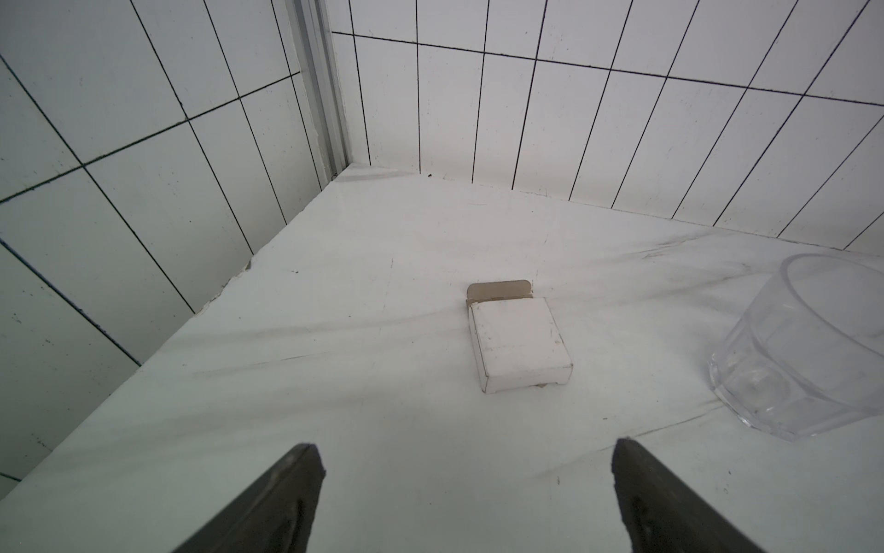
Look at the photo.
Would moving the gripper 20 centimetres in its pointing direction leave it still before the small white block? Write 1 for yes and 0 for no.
0

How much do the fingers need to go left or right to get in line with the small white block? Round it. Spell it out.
Five centimetres to the right

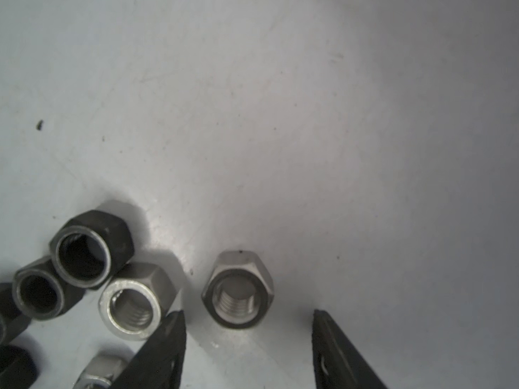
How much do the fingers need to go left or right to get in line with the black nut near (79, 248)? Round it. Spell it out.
Seven centimetres to the left

